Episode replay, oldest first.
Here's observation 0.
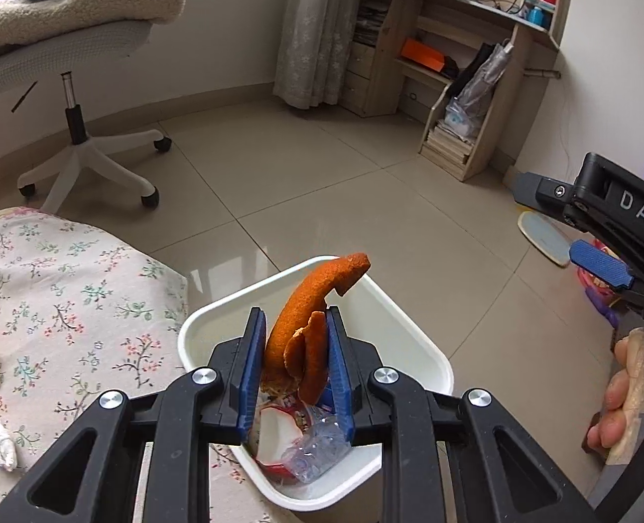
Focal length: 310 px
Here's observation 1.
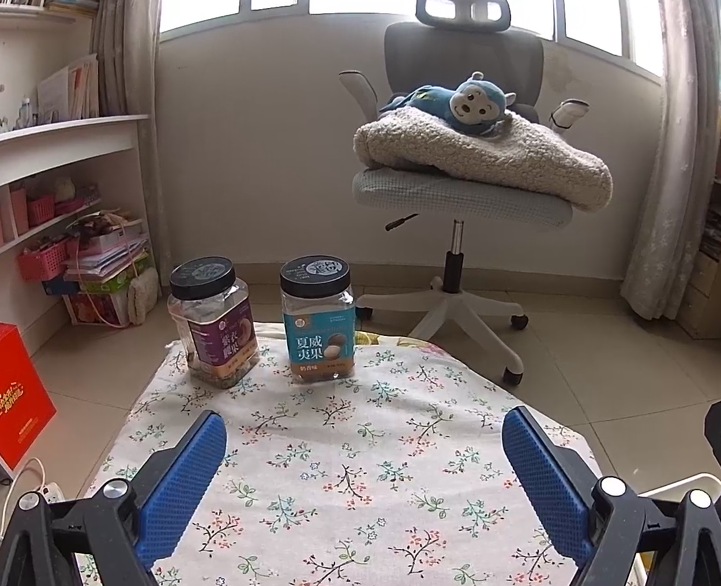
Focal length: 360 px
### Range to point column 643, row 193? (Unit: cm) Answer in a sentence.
Measured from the camera, point column 643, row 193 is 117.6 cm away.

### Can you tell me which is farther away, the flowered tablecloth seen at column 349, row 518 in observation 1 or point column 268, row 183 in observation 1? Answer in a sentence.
As for the flowered tablecloth seen at column 349, row 518 in observation 1 and point column 268, row 183 in observation 1, the farther away is point column 268, row 183 in observation 1.

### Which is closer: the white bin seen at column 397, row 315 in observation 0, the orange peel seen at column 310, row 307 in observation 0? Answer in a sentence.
Of the orange peel seen at column 310, row 307 in observation 0 and the white bin seen at column 397, row 315 in observation 0, the one nearer the lens is the orange peel.

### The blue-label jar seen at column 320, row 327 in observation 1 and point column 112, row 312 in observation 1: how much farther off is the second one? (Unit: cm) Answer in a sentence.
Point column 112, row 312 in observation 1 sits deeper in the scene than the blue-label jar seen at column 320, row 327 in observation 1, by 62.3 cm.

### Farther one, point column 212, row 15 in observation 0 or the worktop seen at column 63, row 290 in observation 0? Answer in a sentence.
For point column 212, row 15 in observation 0 versus the worktop seen at column 63, row 290 in observation 0, the deeper object is point column 212, row 15 in observation 0.

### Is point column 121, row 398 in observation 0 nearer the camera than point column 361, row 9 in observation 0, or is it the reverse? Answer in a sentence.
Checking point column 121, row 398 in observation 0 against point column 361, row 9 in observation 0, the one with less depth is point column 121, row 398 in observation 0.

